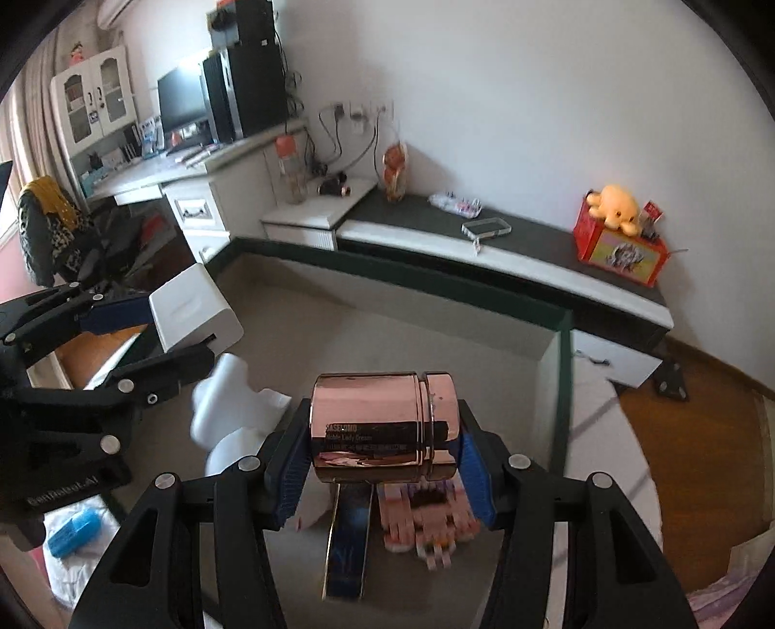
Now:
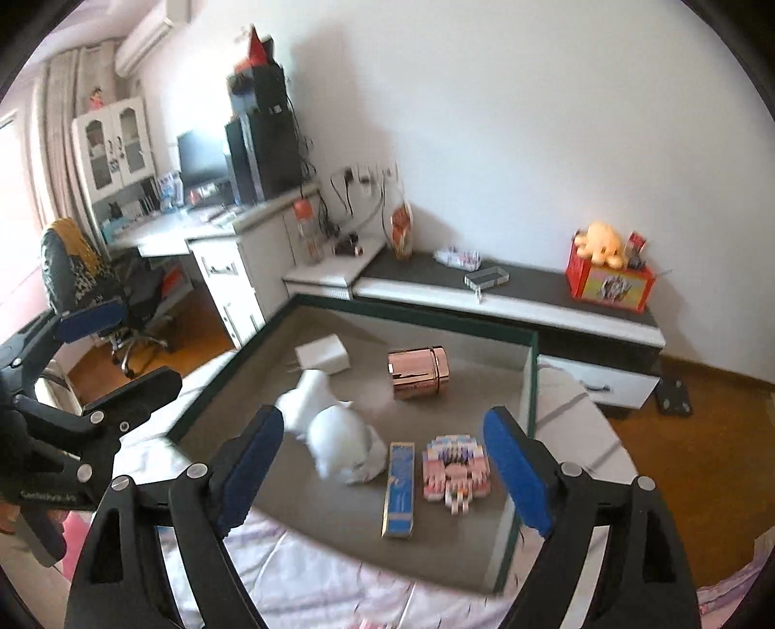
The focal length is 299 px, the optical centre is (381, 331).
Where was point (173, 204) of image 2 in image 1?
[154, 149]
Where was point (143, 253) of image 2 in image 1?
[120, 201]
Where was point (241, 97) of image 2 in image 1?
[222, 32]
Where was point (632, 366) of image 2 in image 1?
[635, 343]
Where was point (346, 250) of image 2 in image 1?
[332, 190]
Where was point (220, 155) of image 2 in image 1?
[199, 93]
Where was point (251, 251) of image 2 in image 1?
[225, 191]
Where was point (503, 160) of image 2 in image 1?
[513, 105]
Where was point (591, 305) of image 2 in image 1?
[598, 271]
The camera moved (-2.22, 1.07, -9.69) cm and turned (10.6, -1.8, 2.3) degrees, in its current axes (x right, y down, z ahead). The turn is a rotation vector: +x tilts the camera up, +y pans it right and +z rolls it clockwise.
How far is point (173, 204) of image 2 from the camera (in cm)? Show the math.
Match in image 1: (154, 149)
Lens distortion: too large to triangulate
Depth by eye ≈ 151.0 cm
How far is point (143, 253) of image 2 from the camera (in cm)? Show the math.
Match in image 1: (120, 201)
Lens distortion: too large to triangulate
Depth by eye ≈ 112.3 cm
